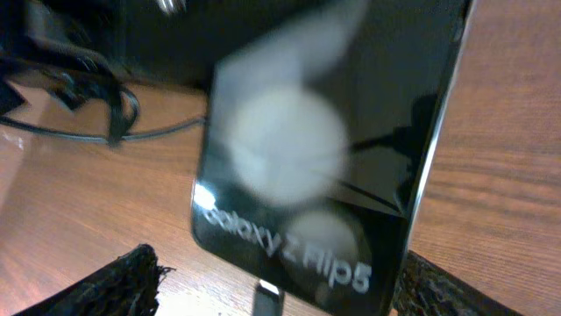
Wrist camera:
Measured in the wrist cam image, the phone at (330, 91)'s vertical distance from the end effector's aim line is 5.6 cm up.
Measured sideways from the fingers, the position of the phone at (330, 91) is 1.4 cm right.
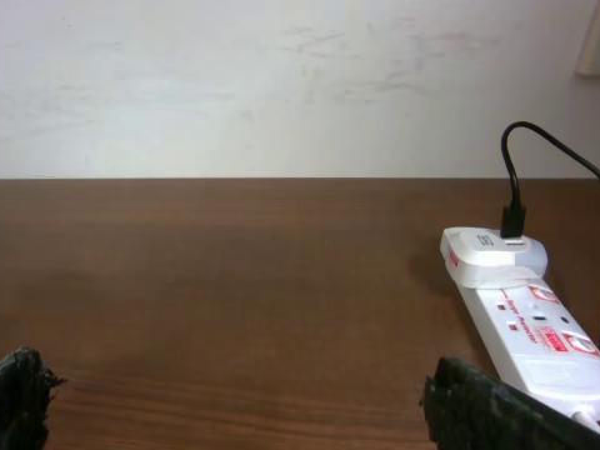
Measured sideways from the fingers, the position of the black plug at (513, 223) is 22.3 cm right.
